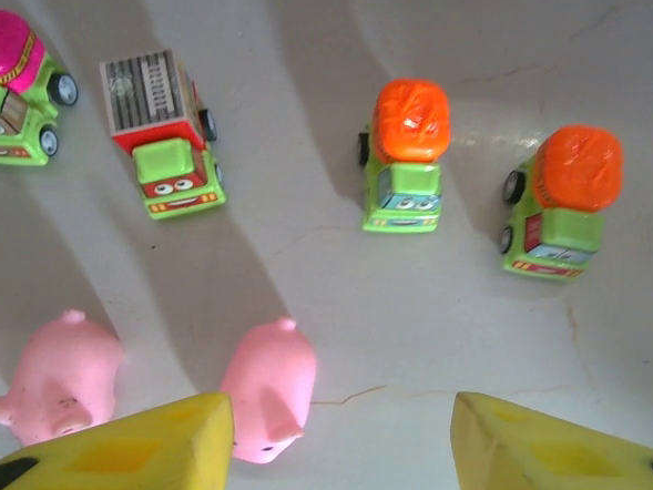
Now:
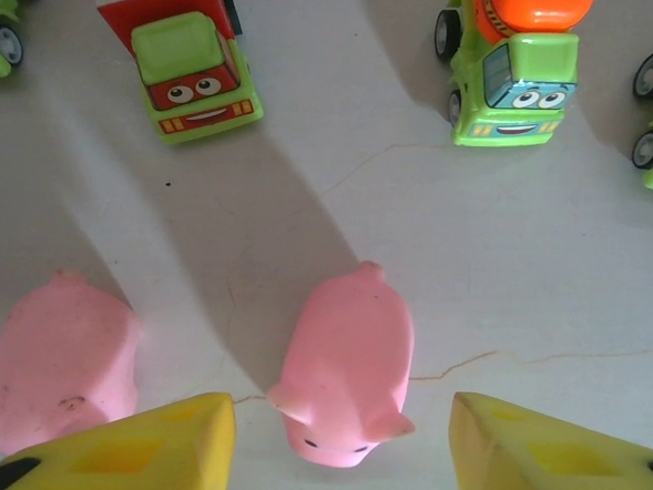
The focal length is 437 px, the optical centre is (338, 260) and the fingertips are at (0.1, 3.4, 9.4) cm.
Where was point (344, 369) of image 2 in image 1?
[259, 389]
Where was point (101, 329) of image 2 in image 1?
[94, 352]
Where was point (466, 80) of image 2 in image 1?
[369, 186]
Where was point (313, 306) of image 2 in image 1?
[244, 344]
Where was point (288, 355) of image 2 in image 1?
[224, 378]
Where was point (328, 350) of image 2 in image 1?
[249, 376]
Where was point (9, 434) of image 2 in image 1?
[22, 421]
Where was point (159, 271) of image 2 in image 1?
[140, 311]
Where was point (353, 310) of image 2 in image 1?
[269, 349]
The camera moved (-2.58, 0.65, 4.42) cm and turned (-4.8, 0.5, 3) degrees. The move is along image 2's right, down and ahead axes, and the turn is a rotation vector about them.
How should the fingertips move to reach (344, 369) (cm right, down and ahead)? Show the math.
Same point in image 1: (259, 389)
Lens distortion: small
Without the rotation = (259, 389) rotated by (4.8, -0.5, -3) degrees = (263, 354)
Shift in x = 263 - 344 = -81 px
Pixels from centre = 263 - 338 = -75 px
Depth = (focal length * move right - pixels from centre * move ahead) / shift = (437 * (-2.58) - (-75) * 4.42) / (-81) = (-1127.46 - (-331.5)) / (-81) = -795.96 / (-81) = 9.8 cm
Right of the camera = (x - centre x) * depth / focal length = (344 - 338) * 9.8 / 437 = 0.1 cm
Down from the camera = (y - centre y) * depth / focal length = (369 - 260) * 9.8 / 437 = 2.4 cm
From the fingertips = (right, down, depth) - fingertips = (0.1, 2.4, 9.8) - (0.1, 3.4, 9.4) = (0.0, -1.0, 0.4) cm
Is that point where the fingertips would close? maybe
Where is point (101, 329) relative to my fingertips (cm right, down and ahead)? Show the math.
Same point in image 1: (94, 352)
Lens distortion: small
Without the rotation = (94, 352) rotated by (4.8, -0.5, -3) degrees = (97, 327)
Shift in x = 97 - 101 = -4 px, too small to triangulate
Depth by eye ≈ 10.1 cm
Right of the camera = (x - centre x) * depth / focal length = (101 - 338) * 10.1 / 437 = -5.5 cm
Down from the camera = (y - centre y) * depth / focal length = (329 - 260) * 10.1 / 437 = 1.6 cm
From the fingertips = (right, down, depth) - fingertips = (-5.5, 1.6, 10.1) - (0.1, 3.4, 9.4) = (-5.6, -1.8, 0.7) cm
Is that point where the fingertips would close? no
